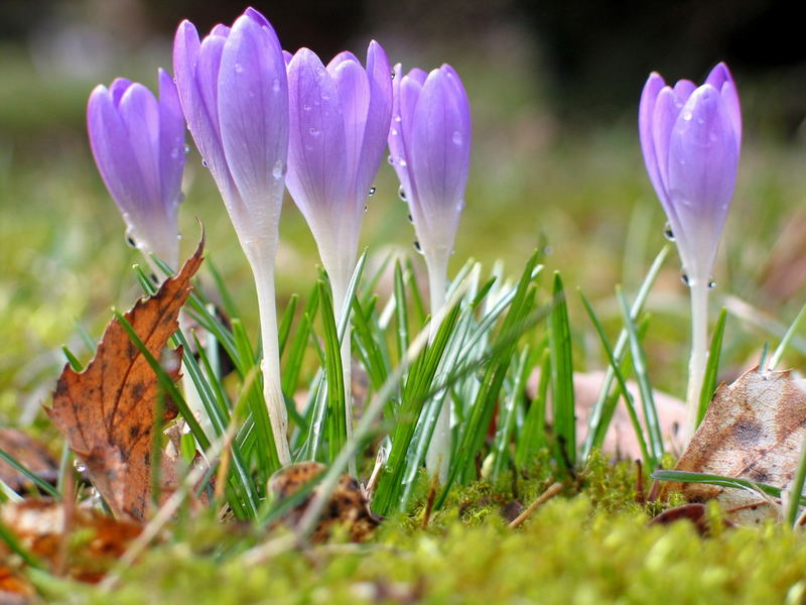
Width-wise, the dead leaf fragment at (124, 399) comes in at 3 cm.
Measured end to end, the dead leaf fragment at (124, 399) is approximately 6 cm.
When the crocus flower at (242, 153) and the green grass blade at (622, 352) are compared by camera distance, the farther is the green grass blade.
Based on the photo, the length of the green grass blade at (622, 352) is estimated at 6 cm.
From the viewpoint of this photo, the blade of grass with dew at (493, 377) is 30 cm away.
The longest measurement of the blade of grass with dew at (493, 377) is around 7 cm.
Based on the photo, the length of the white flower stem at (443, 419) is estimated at 5 cm.
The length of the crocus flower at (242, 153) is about 9 cm.
